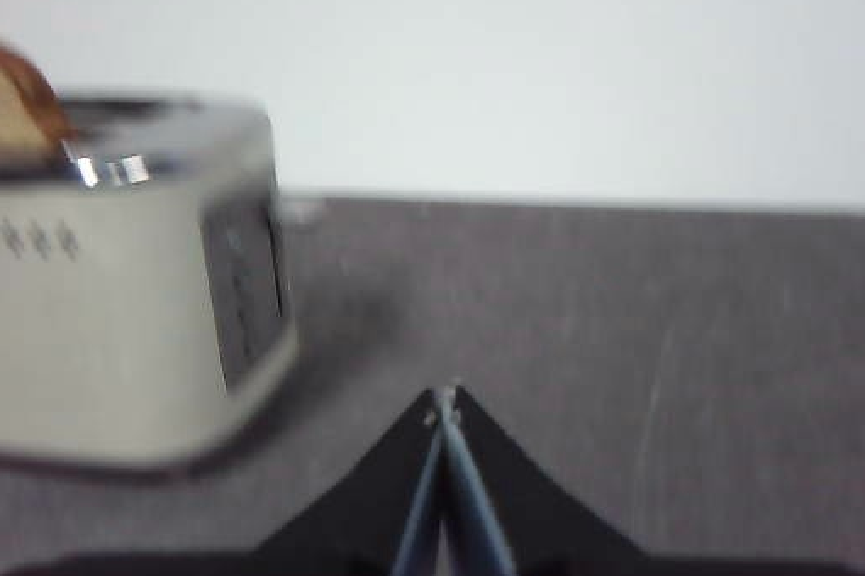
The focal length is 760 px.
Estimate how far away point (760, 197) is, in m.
0.76
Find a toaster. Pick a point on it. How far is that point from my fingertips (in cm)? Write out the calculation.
Where the fingertips would meet: pixel (450, 443), depth ≈ 12.3 cm
Toaster: pixel (94, 304), depth ≈ 35.1 cm
Forward = object depth - fingertip depth = 35.1 - 12.3 = 22.8 cm
Right of the fingertips ≈ -16.1 cm
Down from the fingertips ≈ -0.9 cm
Straight-line distance = √(forward² + right² + down²) = √(22.8² + (-16.1)² + (-0.9)²) = 27.9 cm
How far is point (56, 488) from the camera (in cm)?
40.5
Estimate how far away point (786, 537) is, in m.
0.36
